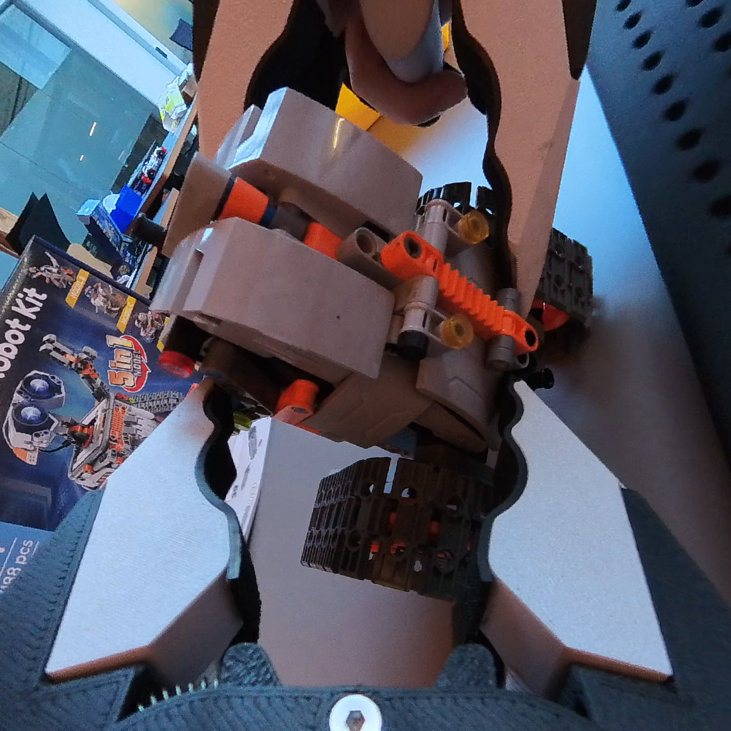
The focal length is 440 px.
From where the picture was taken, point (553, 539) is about 7.3 cm away.
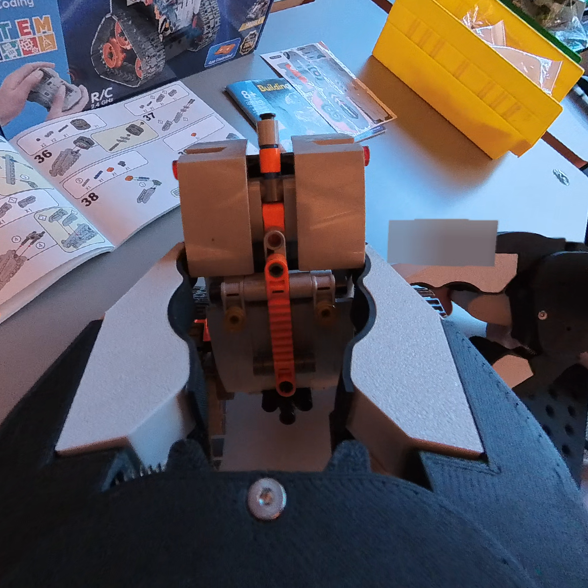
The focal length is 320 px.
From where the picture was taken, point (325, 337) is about 12.5 cm away.
